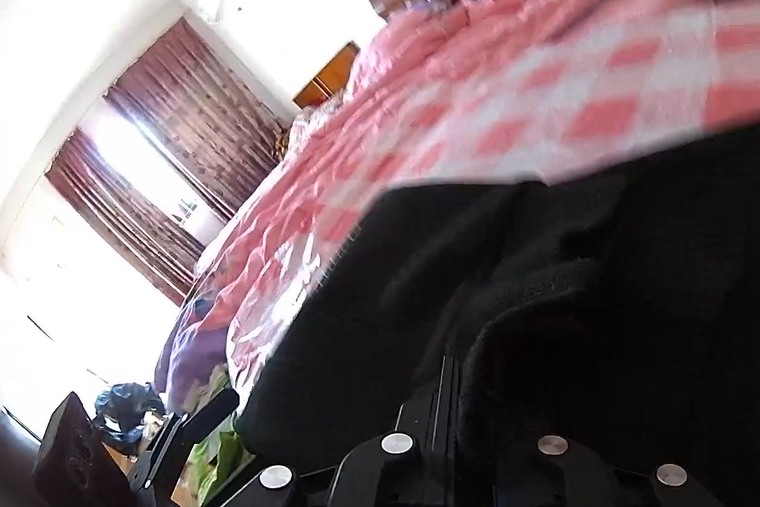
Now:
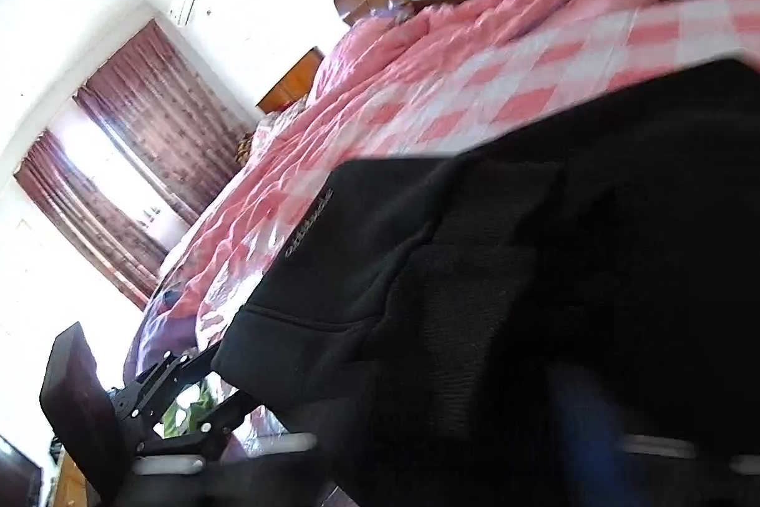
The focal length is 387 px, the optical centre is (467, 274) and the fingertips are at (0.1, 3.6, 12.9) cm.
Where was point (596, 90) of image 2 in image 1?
[692, 105]
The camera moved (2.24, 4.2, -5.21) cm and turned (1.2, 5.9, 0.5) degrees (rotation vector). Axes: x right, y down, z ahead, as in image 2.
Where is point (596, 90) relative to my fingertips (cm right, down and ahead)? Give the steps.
Same point in image 1: (692, 105)
Lens distortion: too large to triangulate
Depth ≈ 28.1 cm
Right of the camera ≈ 10.7 cm
Down from the camera ≈ -15.2 cm
Offset = (right, down, depth) - fingertips = (10.7, -15.2, 28.1) - (0.1, 3.6, 12.9) = (10.6, -18.8, 15.2) cm
Between the fingers? no
